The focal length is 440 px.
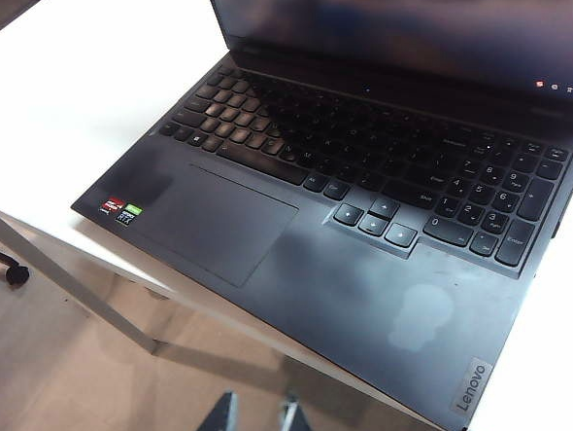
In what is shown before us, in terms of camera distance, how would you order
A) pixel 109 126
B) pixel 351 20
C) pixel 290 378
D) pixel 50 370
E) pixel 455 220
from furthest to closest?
pixel 50 370
pixel 290 378
pixel 109 126
pixel 351 20
pixel 455 220

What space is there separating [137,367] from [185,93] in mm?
918

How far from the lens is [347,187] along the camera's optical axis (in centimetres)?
33.7

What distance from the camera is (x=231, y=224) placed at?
344 mm

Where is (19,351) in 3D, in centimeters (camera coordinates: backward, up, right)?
(-128.7, -39.1, -76.5)

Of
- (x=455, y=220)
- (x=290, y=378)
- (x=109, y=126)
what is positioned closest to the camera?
(x=455, y=220)

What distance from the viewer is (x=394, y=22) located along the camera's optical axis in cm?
34.5

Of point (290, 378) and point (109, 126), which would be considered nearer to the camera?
point (109, 126)

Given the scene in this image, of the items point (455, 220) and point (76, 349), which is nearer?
point (455, 220)

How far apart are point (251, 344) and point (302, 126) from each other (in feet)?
2.761

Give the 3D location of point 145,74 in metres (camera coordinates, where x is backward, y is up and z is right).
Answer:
(-0.545, 0.171, -0.171)

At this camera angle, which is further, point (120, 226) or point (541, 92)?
point (120, 226)

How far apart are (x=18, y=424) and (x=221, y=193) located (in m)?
1.148

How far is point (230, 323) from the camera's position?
0.318 meters

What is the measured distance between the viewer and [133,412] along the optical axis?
1091 millimetres

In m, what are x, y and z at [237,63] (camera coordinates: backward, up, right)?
(-0.472, 0.160, -0.052)

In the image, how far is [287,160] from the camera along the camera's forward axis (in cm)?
36.9

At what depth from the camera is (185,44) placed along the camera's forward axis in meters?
0.566

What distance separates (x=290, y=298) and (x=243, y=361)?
0.868m

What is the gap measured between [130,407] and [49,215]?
0.839 metres

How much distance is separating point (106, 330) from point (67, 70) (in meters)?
0.864

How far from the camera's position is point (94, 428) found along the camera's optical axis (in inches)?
42.87

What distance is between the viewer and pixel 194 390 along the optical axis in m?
1.085
